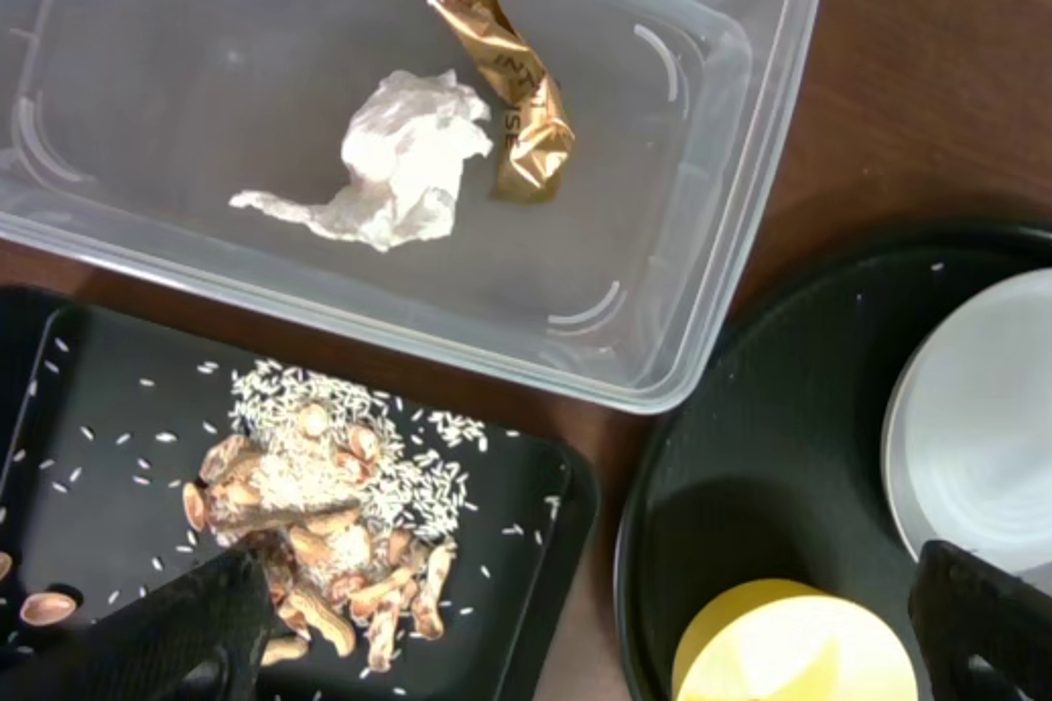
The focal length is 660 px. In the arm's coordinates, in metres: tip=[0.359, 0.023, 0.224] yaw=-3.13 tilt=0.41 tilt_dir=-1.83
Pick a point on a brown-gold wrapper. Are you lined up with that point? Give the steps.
Brown-gold wrapper: at (539, 133)
Spot straight below the gripper: (538, 385)
Gap right in the picture ≈ -0.003 m
Gap up in the picture ≈ 0.115 m
Picture right, in the arm's axes = (cos(yaw), sin(yaw)) = (cos(-3.13), sin(-3.13)) = (-1.000, -0.012)
Picture up, in the arm's axes = (-sin(yaw), cos(yaw)) = (0.012, -1.000)
Move = gap right × picture right + gap up × picture up = -0.003 × (-1.000, -0.012) + 0.115 × (0.012, -1.000) = (0.004, -0.115) m
New position = tip + move = (0.359, 0.023) + (0.004, -0.115) = (0.363, -0.092) m
Length of the move = √(0.004² + (-0.115)²) = 0.115 m
Lined up (within 0.02 m)? 0.115 ≥ 0.02, so no
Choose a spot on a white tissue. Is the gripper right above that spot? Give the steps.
White tissue: at (413, 141)
Spot straight below the gripper: (538, 385)
Gap right in the picture ≈ -0.053 m
Gap up in the picture ≈ 0.105 m
Picture right, in the arm's axes = (cos(yaw), sin(yaw)) = (cos(-3.13), sin(-3.13)) = (-1.000, -0.012)
Picture up, in the arm's axes = (-sin(yaw), cos(yaw)) = (0.012, -1.000)
Move = gap right × picture right + gap up × picture up = -0.053 × (-1.000, -0.012) + 0.105 × (0.012, -1.000) = (0.054, -0.104) m
New position = tip + move = (0.359, 0.023) + (0.054, -0.104) = (0.413, -0.081) m
Length of the move = √(0.054² + (-0.104)²) = 0.117 m
Lined up (within 0.02 m)? 0.117 ≥ 0.02, so no
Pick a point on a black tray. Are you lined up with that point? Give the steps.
Black tray: at (754, 504)
Spot straight below the gripper: (538, 385)
Gap right in the picture ≈ 0.113 m
Gap up in the picture ≈ -0.062 m
Picture right, in the arm's axes = (cos(yaw), sin(yaw)) = (cos(-3.13), sin(-3.13)) = (-1.000, -0.012)
Picture up, in the arm's axes = (-sin(yaw), cos(yaw)) = (0.012, -1.000)
Move = gap right × picture right + gap up × picture up = 0.113 × (-1.000, -0.012) + (-0.062) × (0.012, -1.000) = (-0.114, 0.061) m
New position = tip + move = (0.359, 0.023) + (-0.114, 0.061) = (0.245, 0.084) m
Length of the move = √((-0.114)² + 0.061²) = 0.129 m
Lined up (within 0.02 m)? 0.129 ≥ 0.02, so no
